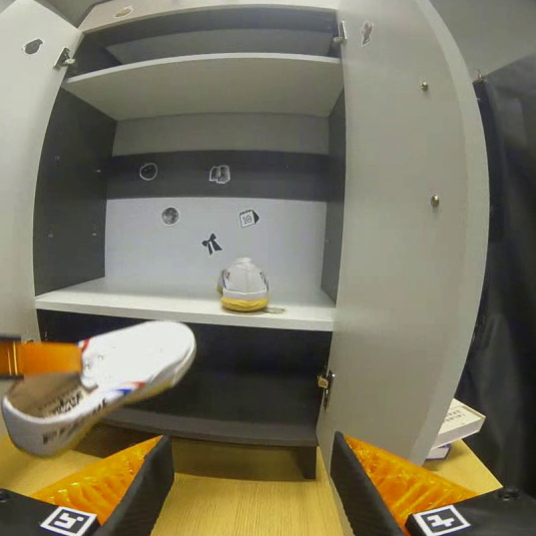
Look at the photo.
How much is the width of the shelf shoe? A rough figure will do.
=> approximately 67 mm
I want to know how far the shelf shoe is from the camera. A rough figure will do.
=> approximately 413 mm
